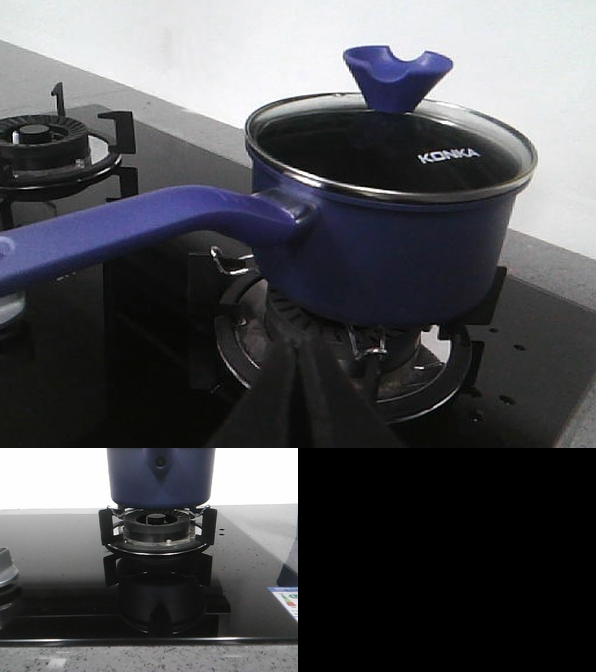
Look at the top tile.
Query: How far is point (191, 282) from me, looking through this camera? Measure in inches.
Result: Point (191, 282) sits about 15.8 in away.
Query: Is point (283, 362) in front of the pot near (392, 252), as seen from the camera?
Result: yes
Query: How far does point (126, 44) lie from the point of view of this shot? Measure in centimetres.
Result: I'd estimate 89.3 cm.
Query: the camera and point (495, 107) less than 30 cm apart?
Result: no
